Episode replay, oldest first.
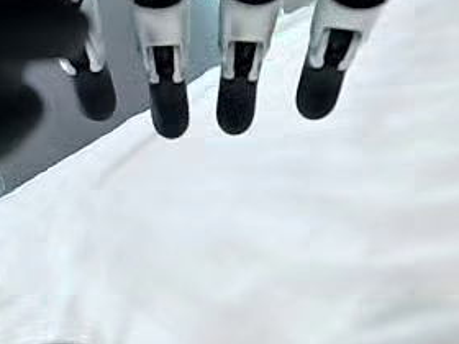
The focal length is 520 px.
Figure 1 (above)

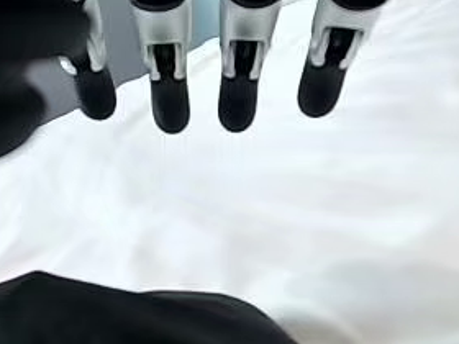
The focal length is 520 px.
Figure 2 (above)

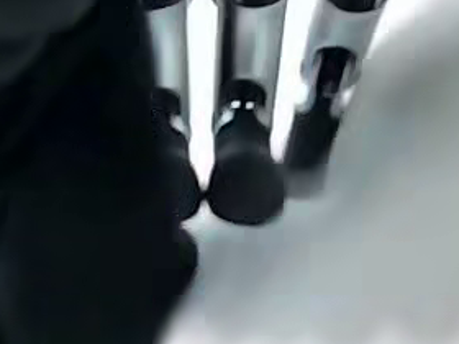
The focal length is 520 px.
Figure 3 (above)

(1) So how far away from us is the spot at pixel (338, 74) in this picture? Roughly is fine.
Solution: Roughly 12cm.
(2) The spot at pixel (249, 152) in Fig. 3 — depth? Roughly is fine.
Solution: About 12cm from the camera.
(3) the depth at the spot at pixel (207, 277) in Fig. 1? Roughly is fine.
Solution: Roughly 34cm.
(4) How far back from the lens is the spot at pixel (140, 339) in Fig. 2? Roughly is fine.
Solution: Somewhere near 13cm.
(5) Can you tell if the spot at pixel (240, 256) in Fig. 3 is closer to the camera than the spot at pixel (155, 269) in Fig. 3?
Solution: No
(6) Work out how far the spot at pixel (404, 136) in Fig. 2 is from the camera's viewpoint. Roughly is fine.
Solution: Its depth is about 35cm.
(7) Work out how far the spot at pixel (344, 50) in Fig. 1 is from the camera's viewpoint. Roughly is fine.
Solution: Approximately 15cm.
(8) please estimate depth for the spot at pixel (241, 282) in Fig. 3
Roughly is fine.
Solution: I'd estimate 16cm.
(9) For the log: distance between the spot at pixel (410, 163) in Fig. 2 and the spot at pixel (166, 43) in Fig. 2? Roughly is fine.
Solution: Around 21cm.
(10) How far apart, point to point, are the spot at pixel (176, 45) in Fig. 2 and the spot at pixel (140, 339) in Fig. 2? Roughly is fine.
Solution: That's roughly 8cm.
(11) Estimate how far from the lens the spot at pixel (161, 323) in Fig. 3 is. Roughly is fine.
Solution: Looks like 12cm.
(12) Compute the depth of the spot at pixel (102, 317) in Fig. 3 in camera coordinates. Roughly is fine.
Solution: The depth is 11cm.
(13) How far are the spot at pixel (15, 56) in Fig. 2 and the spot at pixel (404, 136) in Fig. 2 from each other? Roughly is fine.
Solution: That's roughly 32cm.
